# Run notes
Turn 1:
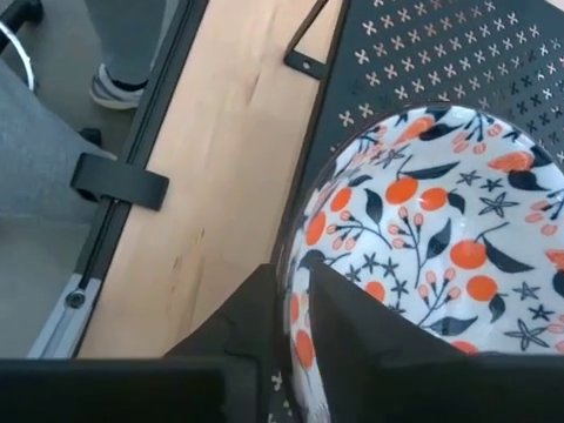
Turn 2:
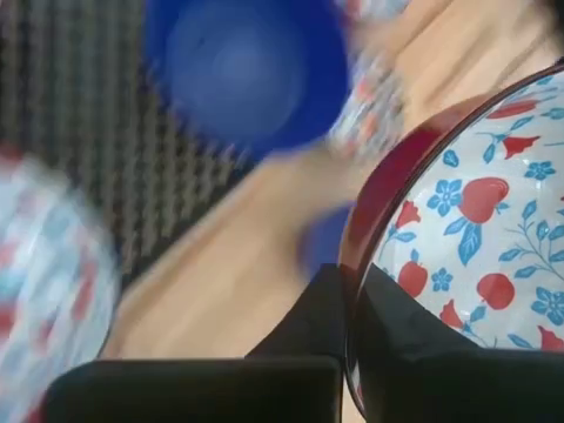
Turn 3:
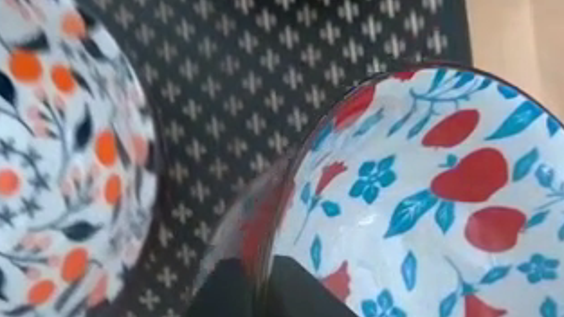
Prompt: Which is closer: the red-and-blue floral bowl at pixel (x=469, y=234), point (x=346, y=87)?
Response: red-and-blue floral bowl at pixel (x=469, y=234)

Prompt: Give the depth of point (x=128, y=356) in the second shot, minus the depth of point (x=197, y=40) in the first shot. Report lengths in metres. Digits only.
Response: 0.061

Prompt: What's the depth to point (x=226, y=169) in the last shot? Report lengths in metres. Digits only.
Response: 0.227

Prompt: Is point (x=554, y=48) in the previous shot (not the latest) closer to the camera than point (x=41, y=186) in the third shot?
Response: No

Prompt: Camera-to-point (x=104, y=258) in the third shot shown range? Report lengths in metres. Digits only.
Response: 0.175

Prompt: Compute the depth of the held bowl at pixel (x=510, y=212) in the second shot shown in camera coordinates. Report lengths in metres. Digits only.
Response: 0.147

